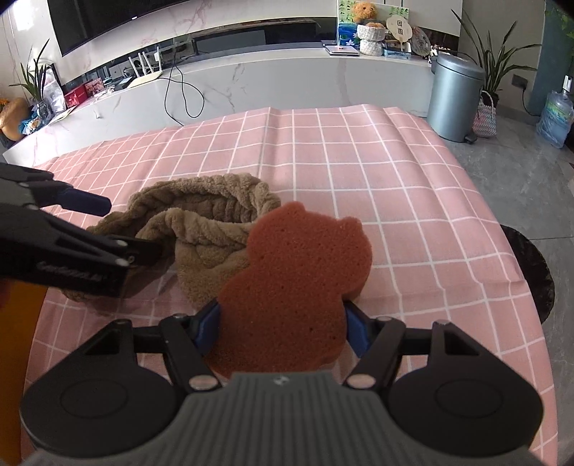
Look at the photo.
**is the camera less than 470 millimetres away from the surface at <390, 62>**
no

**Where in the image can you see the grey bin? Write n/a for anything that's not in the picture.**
<456, 97>

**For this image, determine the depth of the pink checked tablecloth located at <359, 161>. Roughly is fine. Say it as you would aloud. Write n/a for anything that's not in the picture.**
two hundred eighty-seven millimetres

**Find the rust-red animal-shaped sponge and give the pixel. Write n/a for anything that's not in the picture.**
<298, 272>

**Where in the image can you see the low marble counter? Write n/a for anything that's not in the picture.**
<287, 79>

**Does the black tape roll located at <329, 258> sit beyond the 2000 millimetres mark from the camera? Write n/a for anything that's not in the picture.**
n/a

